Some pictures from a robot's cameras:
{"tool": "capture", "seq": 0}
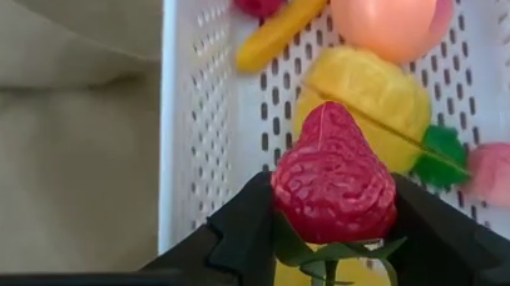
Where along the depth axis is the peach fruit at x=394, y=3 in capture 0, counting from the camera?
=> 6.1 inches
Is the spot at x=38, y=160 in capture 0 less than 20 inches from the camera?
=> Yep
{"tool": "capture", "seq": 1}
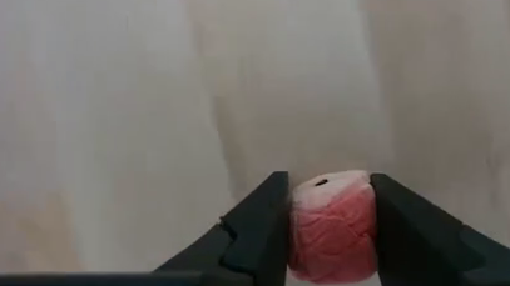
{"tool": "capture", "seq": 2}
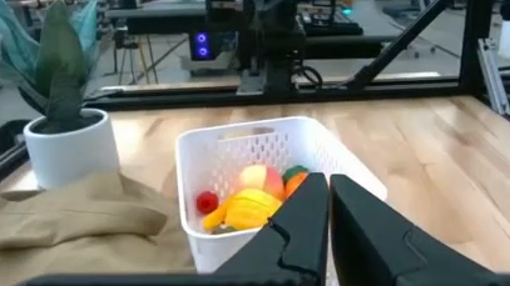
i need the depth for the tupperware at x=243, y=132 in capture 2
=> 17.5 inches
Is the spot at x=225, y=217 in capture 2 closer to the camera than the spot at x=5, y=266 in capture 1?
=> Nope
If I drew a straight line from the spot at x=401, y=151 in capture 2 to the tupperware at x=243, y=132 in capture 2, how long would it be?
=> 9.2 inches
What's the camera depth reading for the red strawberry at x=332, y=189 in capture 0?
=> 3.4 inches
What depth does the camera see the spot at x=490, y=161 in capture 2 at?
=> 19.4 inches
